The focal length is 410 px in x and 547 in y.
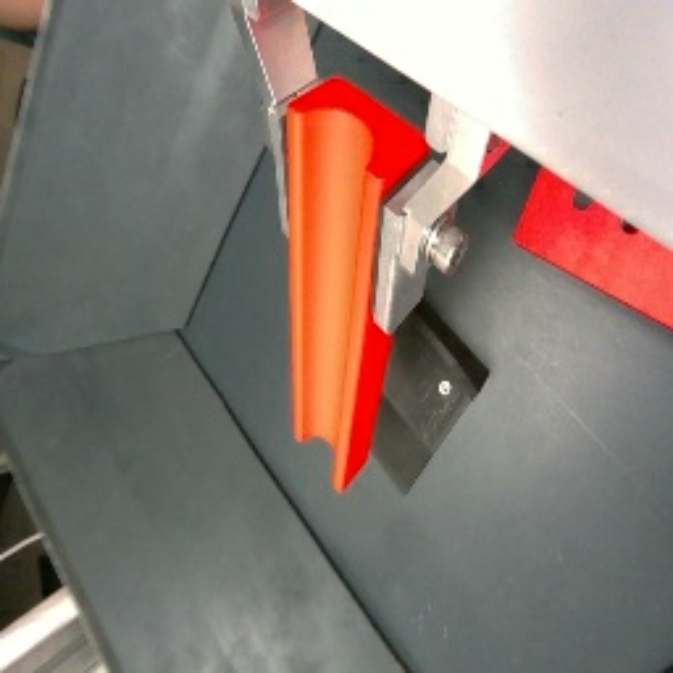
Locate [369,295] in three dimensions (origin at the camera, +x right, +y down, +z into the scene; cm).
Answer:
(1.3, -1.0, 13.6)

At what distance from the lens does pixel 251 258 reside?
1.531 feet

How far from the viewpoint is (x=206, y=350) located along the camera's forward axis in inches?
20.05

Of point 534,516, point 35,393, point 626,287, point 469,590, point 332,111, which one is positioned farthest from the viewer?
point 35,393

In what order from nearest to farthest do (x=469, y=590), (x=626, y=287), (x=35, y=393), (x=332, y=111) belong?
1. (x=332, y=111)
2. (x=626, y=287)
3. (x=469, y=590)
4. (x=35, y=393)

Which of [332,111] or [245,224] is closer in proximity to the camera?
[332,111]

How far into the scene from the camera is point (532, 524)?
13.82 inches

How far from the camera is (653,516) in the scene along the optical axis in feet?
1.020

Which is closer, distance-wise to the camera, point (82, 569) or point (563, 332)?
point (563, 332)

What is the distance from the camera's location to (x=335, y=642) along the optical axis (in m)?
0.411

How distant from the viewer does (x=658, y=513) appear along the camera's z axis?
0.309 meters

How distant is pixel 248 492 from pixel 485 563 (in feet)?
0.818

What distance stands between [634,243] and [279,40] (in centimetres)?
25.6

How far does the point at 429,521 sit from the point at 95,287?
1.374 feet

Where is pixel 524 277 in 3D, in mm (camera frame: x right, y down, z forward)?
(163, -37, 340)

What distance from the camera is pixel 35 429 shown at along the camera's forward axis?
0.465m

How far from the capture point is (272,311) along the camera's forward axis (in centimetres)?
45.9

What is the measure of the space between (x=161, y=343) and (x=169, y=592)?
0.726 ft

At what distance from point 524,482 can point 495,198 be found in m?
0.184

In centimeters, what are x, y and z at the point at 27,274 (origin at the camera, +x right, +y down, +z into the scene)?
(-33.9, -5.2, 45.6)

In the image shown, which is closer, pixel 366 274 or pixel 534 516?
pixel 366 274

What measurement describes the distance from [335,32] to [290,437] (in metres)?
0.319

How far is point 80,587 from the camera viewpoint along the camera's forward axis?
41.6 centimetres
